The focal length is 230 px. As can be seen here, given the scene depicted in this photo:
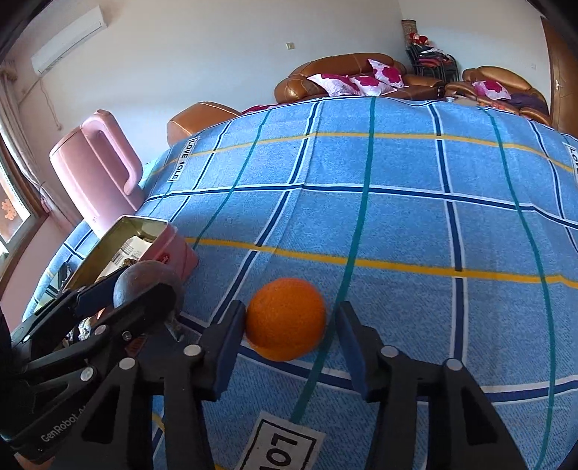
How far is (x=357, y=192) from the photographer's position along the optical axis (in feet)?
0.641

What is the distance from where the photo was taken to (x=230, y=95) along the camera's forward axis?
77.23 inches

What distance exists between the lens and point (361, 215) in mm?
179

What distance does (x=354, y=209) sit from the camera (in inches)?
7.31

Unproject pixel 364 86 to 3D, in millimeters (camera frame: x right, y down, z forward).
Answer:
(741, -1480, 1835)

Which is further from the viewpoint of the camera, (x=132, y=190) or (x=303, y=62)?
(x=303, y=62)

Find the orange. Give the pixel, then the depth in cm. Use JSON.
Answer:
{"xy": [285, 319], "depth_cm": 10.0}

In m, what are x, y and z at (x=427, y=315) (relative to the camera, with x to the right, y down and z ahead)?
(0.080, 0.046, 0.109)

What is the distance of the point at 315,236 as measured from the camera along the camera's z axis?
17.9cm

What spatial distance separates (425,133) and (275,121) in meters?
0.197

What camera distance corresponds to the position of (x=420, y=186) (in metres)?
0.177

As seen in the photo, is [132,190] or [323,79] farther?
[323,79]

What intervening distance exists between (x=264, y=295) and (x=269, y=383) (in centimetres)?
5.2

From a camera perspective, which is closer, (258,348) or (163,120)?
(258,348)

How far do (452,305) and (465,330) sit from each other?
1.9cm

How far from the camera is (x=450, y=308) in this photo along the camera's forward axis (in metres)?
0.106

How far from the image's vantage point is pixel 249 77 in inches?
76.71

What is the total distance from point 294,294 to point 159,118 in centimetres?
232.4
